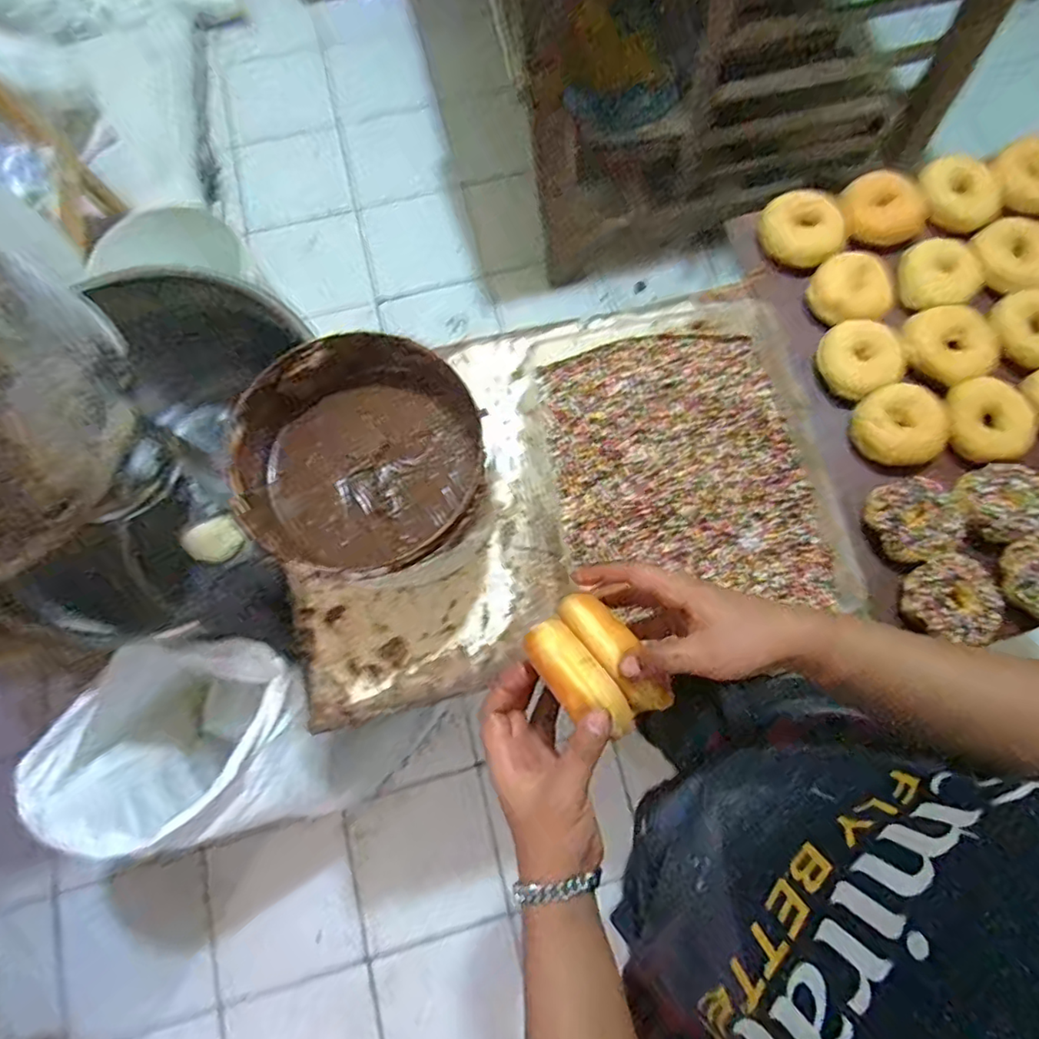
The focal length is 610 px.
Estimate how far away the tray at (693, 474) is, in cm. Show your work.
Edges: (528, 349), (866, 606)
Actual span ~ 46.4 cm
Apparent span = sqrt((866 - 528)**2 + (606 - 349)**2) = 425 px
Depth = focal length * actual span / apparent span = 610 * 46.4 / 425 = 66.6 cm
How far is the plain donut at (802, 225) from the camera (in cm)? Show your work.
Edges: (756, 230), (847, 230)
Actual span ~ 11.0 cm
Apparent span = 847 - 756 = 91 px
Depth = focal length * actual span / apparent span = 610 * 11.0 / 91 = 73.7 cm
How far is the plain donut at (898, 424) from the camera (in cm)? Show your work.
Edges: (848, 424), (948, 424)
Actual span ~ 11.0 cm
Apparent span = 948 - 848 = 100 px
Depth = focal length * actual span / apparent span = 610 * 11.0 / 100 = 67.1 cm
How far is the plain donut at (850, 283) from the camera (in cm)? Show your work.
Edges: (805, 289), (894, 289)
Actual span ~ 10.4 cm
Apparent span = 894 - 805 = 89 px
Depth = focal length * actual span / apparent span = 610 * 10.4 / 89 = 71.3 cm
